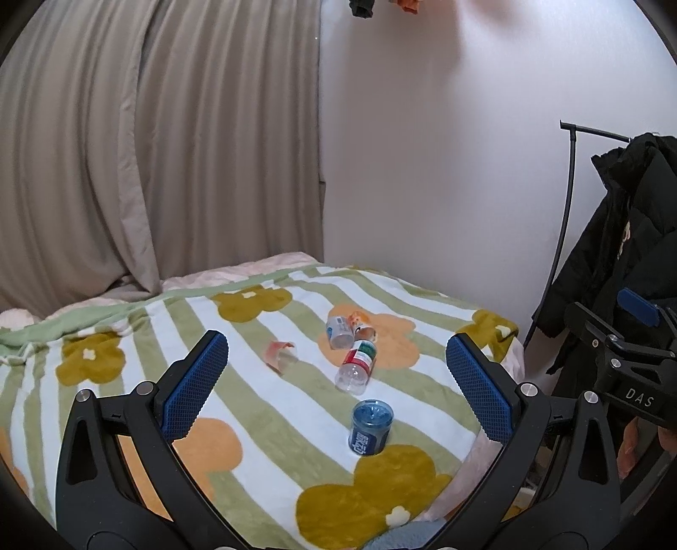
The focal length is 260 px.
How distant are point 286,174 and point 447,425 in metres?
1.374

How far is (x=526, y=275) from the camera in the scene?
831 millimetres

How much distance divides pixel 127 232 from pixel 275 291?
2.063 feet

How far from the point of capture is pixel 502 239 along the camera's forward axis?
879mm

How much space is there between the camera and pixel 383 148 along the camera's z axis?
3.777 ft

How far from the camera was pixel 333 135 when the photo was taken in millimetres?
1349

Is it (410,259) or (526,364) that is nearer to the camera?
(526,364)

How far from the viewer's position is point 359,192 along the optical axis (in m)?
1.346

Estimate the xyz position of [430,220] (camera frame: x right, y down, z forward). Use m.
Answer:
(0.410, -0.192, 1.092)

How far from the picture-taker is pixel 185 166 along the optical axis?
3.425 feet

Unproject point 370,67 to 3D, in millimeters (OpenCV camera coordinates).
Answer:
(164, -970, 1023)

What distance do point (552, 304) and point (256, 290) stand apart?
1109 mm

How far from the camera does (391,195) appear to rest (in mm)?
1209

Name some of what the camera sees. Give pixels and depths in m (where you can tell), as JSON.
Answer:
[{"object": "blue cup", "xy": [371, 427], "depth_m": 0.359}, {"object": "striped flower blanket", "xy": [262, 406], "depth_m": 0.488}, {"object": "pink-rimmed clear cup", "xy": [279, 355]}]

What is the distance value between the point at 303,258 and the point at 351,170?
564mm

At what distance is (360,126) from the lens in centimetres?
120.1

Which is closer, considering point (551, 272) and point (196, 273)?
point (551, 272)

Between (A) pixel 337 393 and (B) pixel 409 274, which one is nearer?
(A) pixel 337 393
